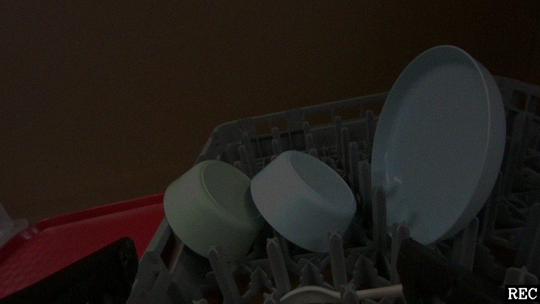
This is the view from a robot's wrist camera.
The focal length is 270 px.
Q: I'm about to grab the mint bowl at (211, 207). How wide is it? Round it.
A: 4 in
